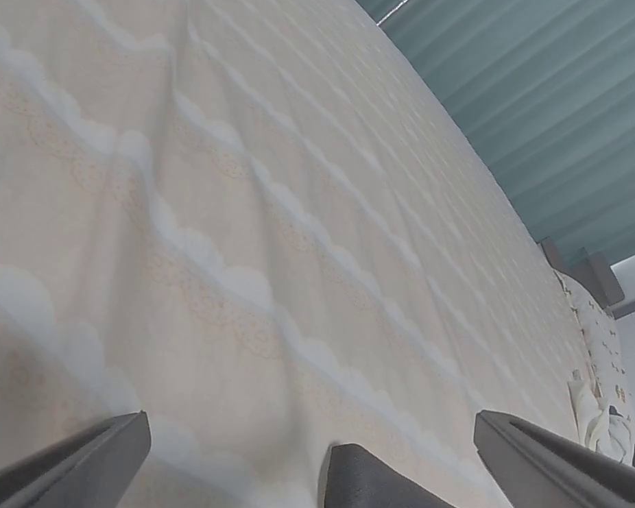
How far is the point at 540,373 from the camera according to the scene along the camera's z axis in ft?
1.707

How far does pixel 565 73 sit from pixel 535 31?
21.0 centimetres

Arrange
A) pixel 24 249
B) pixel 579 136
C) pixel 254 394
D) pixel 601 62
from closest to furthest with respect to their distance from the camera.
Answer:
pixel 24 249
pixel 254 394
pixel 601 62
pixel 579 136

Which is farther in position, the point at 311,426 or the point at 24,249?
the point at 311,426

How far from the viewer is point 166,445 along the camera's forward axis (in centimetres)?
10.8

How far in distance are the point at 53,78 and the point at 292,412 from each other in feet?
0.627

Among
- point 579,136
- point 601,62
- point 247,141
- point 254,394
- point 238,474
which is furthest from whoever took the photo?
point 579,136

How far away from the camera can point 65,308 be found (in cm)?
10.2

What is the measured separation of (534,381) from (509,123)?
1.247 metres

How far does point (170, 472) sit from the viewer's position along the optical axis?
0.104 m

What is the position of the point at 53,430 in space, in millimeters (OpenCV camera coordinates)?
(-78, 53, 84)

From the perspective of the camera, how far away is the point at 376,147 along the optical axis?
0.385 metres

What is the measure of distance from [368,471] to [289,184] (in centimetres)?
17.2

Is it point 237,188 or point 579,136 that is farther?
point 579,136

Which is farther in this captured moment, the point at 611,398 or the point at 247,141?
the point at 611,398

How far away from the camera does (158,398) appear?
0.113 m

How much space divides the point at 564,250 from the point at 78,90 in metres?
2.104

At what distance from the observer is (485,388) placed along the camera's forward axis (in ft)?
1.057

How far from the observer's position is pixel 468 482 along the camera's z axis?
0.233 metres

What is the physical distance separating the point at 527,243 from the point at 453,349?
974 mm

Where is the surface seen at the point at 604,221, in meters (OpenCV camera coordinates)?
(1.455, -0.156, 1.505)

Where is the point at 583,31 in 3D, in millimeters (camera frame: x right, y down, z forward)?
(1028, -844, 1020)

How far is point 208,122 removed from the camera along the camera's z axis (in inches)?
7.76
